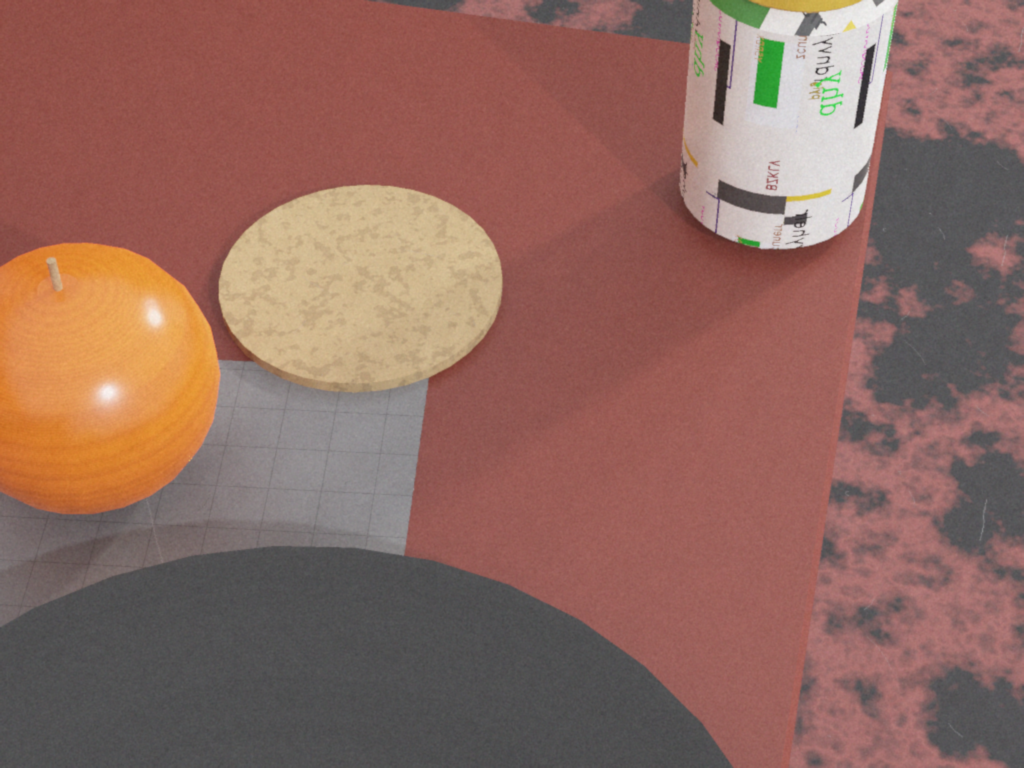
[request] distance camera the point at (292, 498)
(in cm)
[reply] 55.3
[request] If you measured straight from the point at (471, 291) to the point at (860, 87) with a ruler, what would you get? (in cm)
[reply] 13.6
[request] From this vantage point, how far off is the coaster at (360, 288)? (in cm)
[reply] 60.6
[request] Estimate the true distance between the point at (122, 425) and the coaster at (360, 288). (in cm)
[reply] 12.2
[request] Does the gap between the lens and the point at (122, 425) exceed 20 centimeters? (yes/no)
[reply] Yes.
